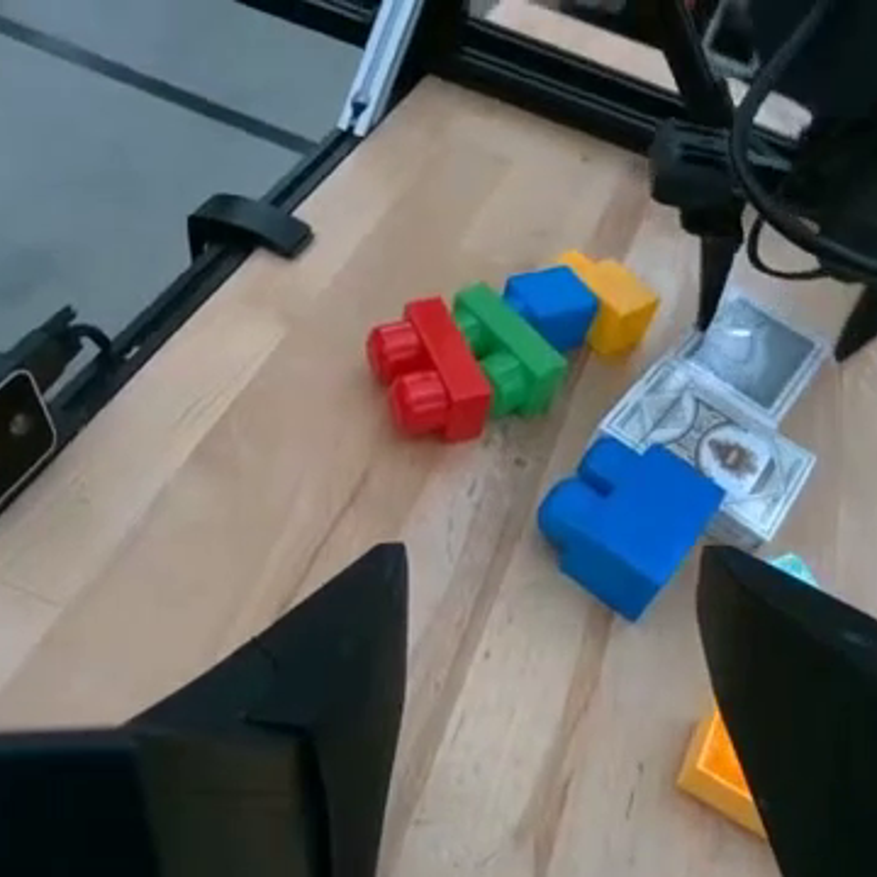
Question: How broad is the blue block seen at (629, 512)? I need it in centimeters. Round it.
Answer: 6 centimeters

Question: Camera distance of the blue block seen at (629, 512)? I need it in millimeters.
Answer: 321 millimeters

